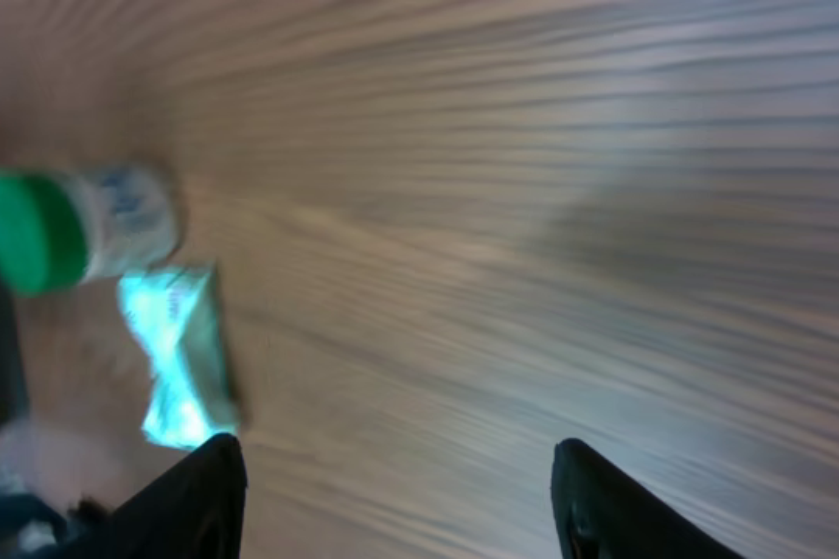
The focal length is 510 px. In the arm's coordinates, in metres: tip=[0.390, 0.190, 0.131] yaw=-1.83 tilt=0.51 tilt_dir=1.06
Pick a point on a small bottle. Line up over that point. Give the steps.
Small bottle: at (75, 227)
Going straight down, the gripper lands at: (568, 273)
Offset right in the image ≈ -0.245 m
Offset up in the image ≈ 0.005 m
Image right, in the arm's axes = (cos(yaw), sin(yaw)) = (cos(-1.83), sin(-1.83)) = (-0.256, -0.967)
Image up, in the arm's axes = (-sin(yaw), cos(yaw)) = (0.967, -0.256)
Move = offset right * image right + offset up * image up = -0.245 * (-0.256, -0.967) + 0.005 * (0.967, -0.256) = (0.068, 0.236) m
Goal = tip + move = (0.390, 0.190) + (0.068, 0.236) = (0.458, 0.426) m
Length of the move = sqrt(0.068^2 + 0.236^2) = 0.246 m
Already lined up (within 0.02 m)? 0.246 >= 0.02, so no
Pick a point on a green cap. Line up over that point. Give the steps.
Green cap: at (33, 238)
Going straight down, the gripper lands at: (568, 273)
Offset right in the image ≈ -0.256 m
Offset up in the image ≈ 0.001 m
Image right, in the arm's axes = (cos(yaw), sin(yaw)) = (cos(-1.83), sin(-1.83)) = (-0.256, -0.967)
Image up, in the arm's axes = (-sin(yaw), cos(yaw)) = (0.967, -0.256)
Move = offset right * image right + offset up * image up = -0.256 * (-0.256, -0.967) + 0.001 * (0.967, -0.256) = (0.067, 0.247) m
Goal = tip + move = (0.390, 0.190) + (0.067, 0.247) = (0.457, 0.437) m
Length of the move = sqrt(0.067^2 + 0.247^2) = 0.256 m
Already lined up (within 0.02 m)? 0.256 >= 0.02, so no
